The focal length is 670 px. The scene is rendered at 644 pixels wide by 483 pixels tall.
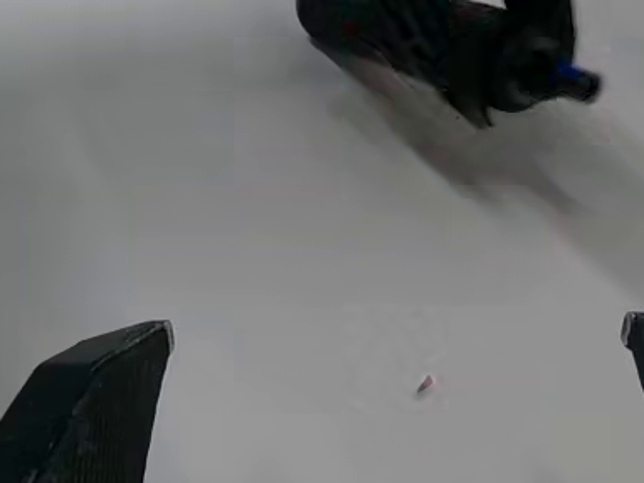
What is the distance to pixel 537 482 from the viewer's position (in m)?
0.21

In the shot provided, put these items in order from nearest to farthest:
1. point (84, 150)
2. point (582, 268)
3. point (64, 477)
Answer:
point (64, 477)
point (582, 268)
point (84, 150)

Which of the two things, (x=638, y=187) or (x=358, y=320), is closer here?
(x=358, y=320)

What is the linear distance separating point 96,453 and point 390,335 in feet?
0.61

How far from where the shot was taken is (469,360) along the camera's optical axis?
0.24m

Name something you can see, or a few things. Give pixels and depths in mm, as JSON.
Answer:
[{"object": "screwdriver", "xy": [458, 27], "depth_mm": 274}]

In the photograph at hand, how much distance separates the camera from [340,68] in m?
0.36

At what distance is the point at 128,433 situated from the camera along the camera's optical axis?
3.30 inches

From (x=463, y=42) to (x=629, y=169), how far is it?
0.356 ft

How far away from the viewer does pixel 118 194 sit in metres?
0.30

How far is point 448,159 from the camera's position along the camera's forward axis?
0.32 metres

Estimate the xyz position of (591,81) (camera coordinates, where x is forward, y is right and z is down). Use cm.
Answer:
(27.0, 10.9, -6.5)

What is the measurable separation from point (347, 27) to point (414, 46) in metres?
0.05

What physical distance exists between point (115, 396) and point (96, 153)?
10.18 inches

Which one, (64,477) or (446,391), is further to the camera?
(446,391)

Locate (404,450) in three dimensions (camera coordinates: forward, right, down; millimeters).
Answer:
(220, 28, 71)

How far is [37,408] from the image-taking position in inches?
2.75

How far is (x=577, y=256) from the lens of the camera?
27.9cm
